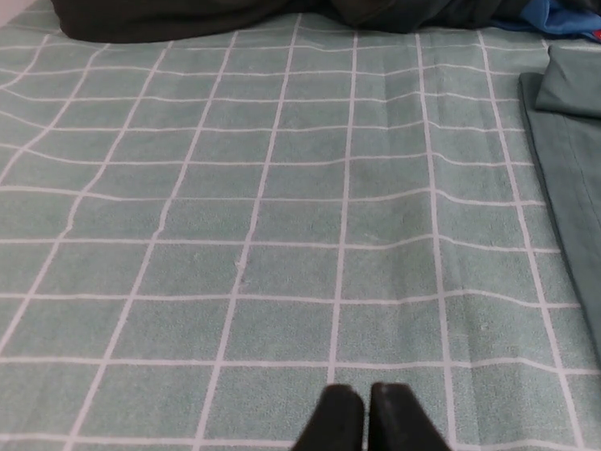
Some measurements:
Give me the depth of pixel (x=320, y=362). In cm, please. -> Around 31 cm
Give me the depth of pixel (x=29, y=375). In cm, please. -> Around 31 cm
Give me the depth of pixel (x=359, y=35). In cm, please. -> Around 58 cm
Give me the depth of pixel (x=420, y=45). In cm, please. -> Around 56 cm
